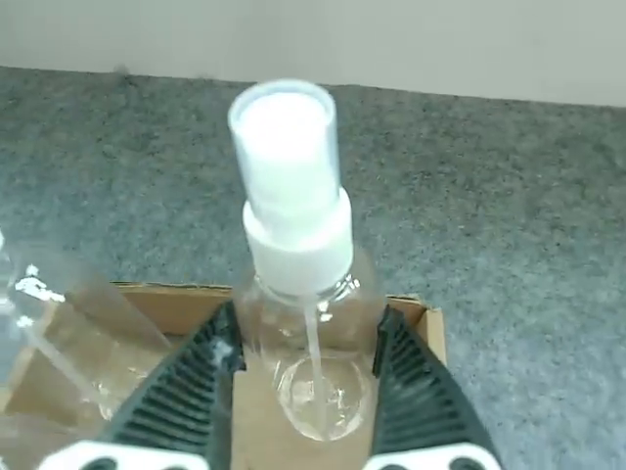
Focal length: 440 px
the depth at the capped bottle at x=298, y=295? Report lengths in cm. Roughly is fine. 10 cm
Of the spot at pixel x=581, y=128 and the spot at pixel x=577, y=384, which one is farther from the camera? The spot at pixel x=581, y=128
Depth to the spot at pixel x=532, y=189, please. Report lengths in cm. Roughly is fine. 23 cm
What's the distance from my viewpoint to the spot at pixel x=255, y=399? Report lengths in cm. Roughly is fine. 18 cm
